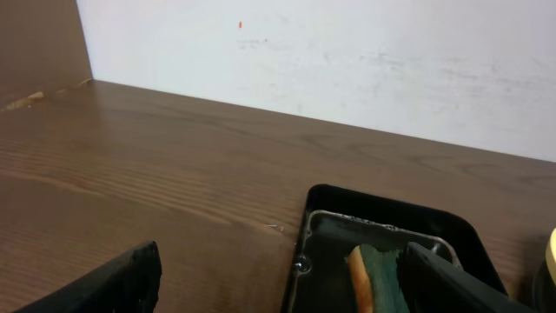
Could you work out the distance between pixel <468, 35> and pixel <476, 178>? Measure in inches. Approximately 9.8 inches.
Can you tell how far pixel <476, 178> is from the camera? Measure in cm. Approximately 48.3 centimetres.
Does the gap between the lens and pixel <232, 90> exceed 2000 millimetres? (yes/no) No.
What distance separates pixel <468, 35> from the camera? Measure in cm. Approximately 48.5 centimetres.
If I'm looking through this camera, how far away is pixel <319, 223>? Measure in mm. Approximately 334 millimetres.
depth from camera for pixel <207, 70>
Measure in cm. Approximately 60.3 centimetres.
